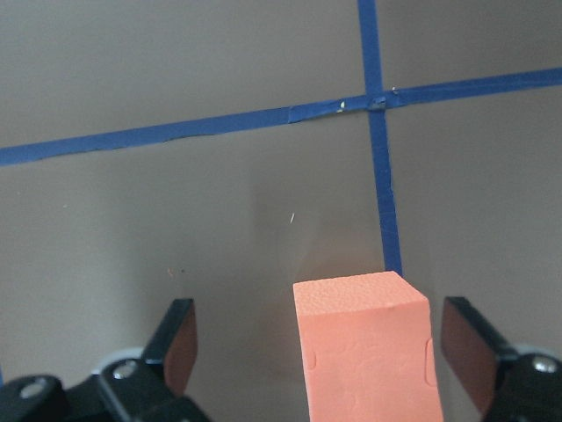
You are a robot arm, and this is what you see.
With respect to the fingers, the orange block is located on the right.
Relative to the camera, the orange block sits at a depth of 7.1 inches.
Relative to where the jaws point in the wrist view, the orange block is 0.6 inches down.
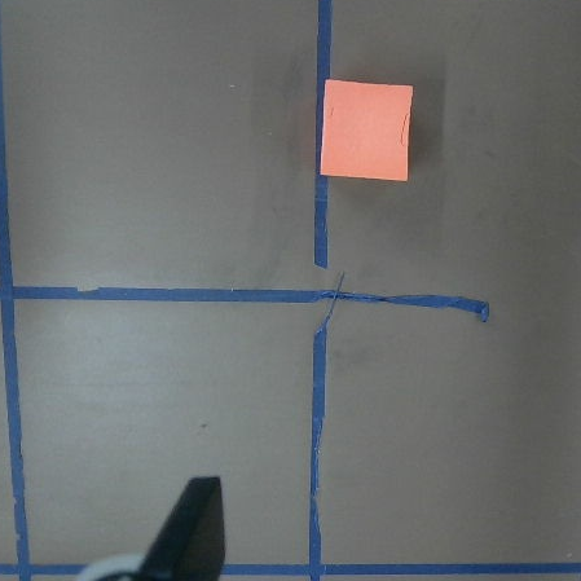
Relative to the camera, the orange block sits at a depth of 16.1 inches.
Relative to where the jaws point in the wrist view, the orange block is 5.5 inches up.
